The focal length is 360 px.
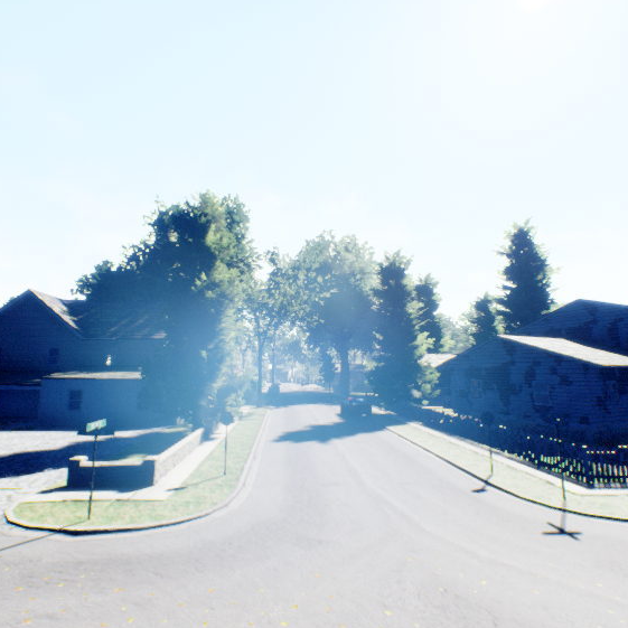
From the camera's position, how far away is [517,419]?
25.3 m

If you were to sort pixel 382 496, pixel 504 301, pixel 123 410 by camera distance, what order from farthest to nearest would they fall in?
pixel 504 301 > pixel 123 410 > pixel 382 496

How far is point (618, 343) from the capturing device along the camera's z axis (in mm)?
28951

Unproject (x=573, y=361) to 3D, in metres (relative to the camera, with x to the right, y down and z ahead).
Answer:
(15.52, 2.84, 22.25)

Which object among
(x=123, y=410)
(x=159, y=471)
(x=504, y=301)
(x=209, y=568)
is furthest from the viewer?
(x=504, y=301)

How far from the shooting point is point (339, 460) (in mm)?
16137

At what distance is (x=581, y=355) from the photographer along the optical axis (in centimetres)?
2264

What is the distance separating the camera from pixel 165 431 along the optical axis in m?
23.3

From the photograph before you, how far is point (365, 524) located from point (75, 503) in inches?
329

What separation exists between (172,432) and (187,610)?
18.9 meters

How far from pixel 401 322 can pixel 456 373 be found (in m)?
6.65

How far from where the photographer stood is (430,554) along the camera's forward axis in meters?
7.84

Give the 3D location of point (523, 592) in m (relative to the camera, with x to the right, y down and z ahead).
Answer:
(3.74, 5.01, 6.57)

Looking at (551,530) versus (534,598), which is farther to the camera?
(551,530)

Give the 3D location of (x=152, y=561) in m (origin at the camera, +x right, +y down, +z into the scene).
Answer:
(-3.36, 5.14, 7.23)

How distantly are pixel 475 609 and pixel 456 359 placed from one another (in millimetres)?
25934

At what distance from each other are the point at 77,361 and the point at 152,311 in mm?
7993

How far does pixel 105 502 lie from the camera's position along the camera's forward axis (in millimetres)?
10245

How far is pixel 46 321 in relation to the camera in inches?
1236

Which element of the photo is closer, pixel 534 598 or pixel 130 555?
pixel 534 598

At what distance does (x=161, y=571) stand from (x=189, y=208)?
22316 mm

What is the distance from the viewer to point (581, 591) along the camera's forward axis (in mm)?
6649

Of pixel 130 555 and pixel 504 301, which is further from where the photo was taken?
pixel 504 301
